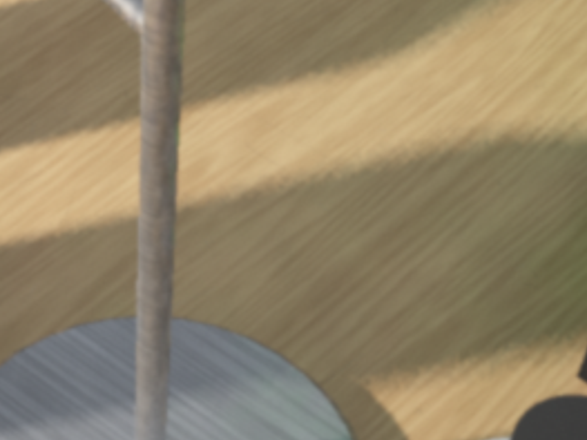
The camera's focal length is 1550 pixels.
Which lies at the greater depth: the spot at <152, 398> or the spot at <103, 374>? the spot at <103, 374>
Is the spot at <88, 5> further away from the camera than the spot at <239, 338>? yes
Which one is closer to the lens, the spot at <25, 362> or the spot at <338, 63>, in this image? the spot at <25, 362>
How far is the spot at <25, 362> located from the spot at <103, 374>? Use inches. 0.9 inches
